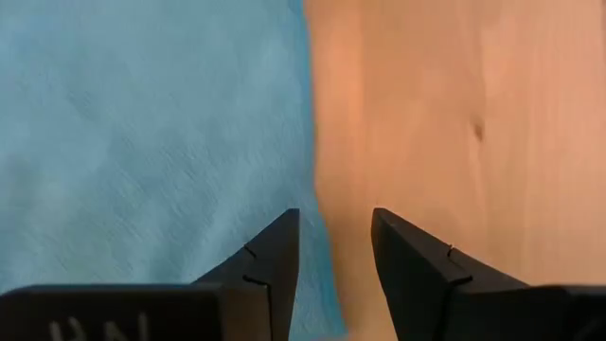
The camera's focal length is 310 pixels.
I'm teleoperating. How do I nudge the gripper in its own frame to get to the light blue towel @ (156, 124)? left by 7.4 centimeters / up by 3.0 centimeters / forward by 3.3 centimeters
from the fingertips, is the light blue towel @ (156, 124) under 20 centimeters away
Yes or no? yes
